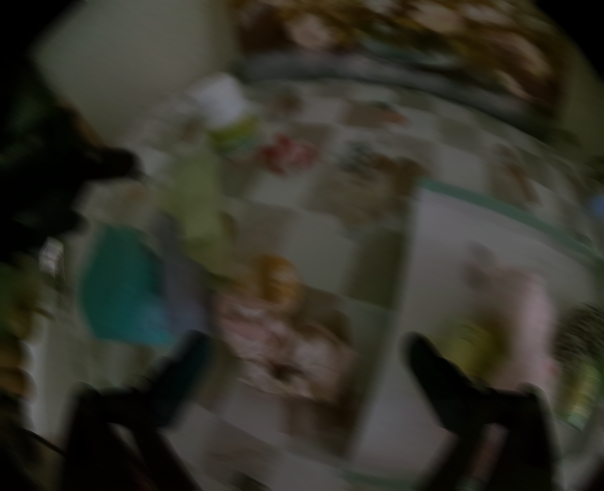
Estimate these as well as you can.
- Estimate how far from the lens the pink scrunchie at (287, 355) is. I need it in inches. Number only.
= 6
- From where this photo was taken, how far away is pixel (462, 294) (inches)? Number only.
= 6
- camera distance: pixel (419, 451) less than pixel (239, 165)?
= Yes.
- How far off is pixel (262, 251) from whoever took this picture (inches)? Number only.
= 8
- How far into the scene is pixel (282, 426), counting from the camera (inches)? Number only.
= 6
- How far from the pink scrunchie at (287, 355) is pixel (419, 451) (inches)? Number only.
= 5
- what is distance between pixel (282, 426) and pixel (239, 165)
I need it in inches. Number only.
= 11
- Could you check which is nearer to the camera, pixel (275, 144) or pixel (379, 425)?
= pixel (379, 425)
